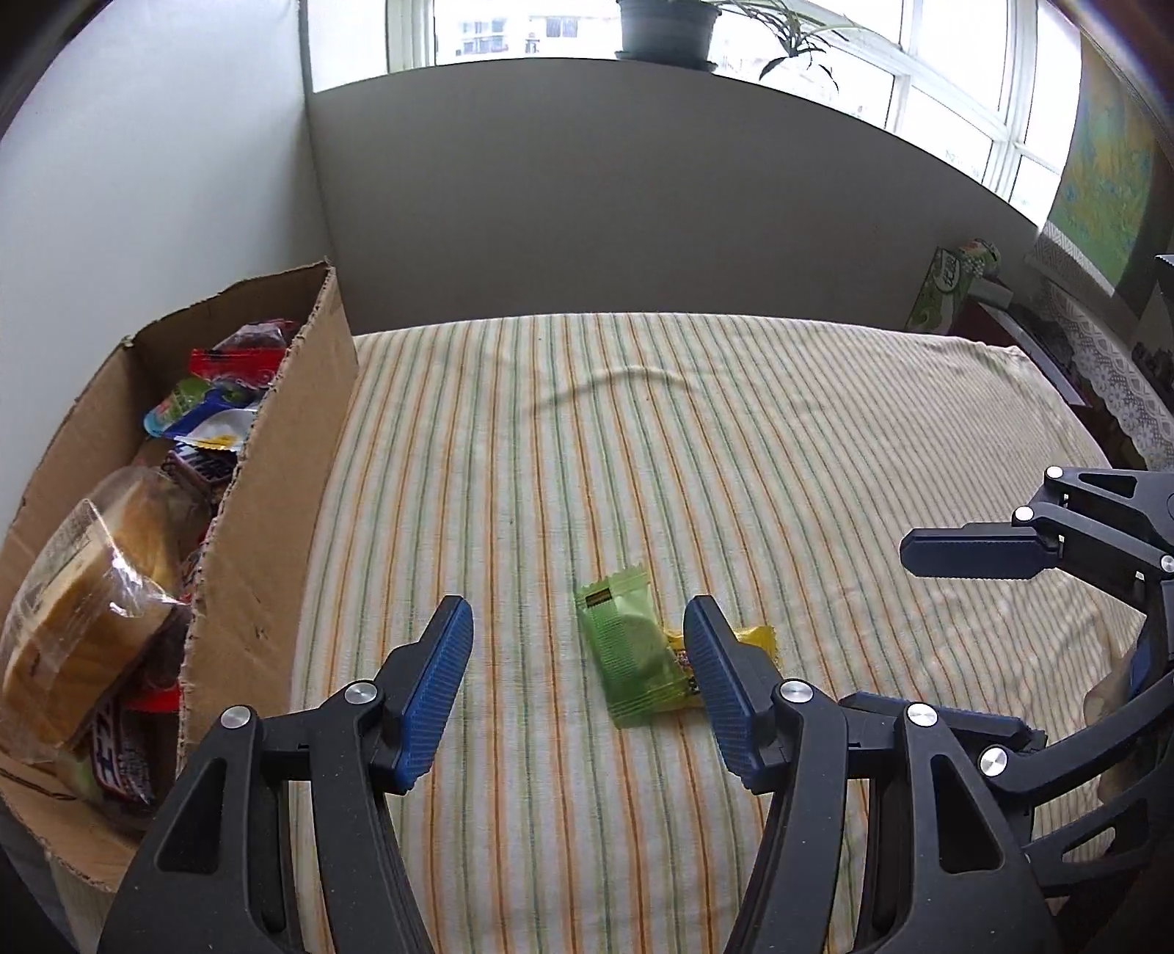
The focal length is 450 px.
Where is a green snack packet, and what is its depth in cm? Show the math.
Pixel: (628, 650)
Opposite edges: (596, 659), (663, 633)
Apparent size = √((663 - 596)² + (659 - 633)²) = 72 px
Real size ≈ 2.1 cm
Distance from the camera = focal length × real size / apparent size = 450 × 2.1 / 72 = 13.1 cm
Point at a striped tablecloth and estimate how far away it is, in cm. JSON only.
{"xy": [661, 441], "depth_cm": 19.1}
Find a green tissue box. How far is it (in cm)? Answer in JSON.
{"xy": [943, 287], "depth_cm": 61.4}
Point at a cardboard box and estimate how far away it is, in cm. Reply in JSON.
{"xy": [279, 470], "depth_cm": 12.1}
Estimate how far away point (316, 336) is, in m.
0.147
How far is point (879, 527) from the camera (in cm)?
16.7
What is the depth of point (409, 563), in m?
0.150
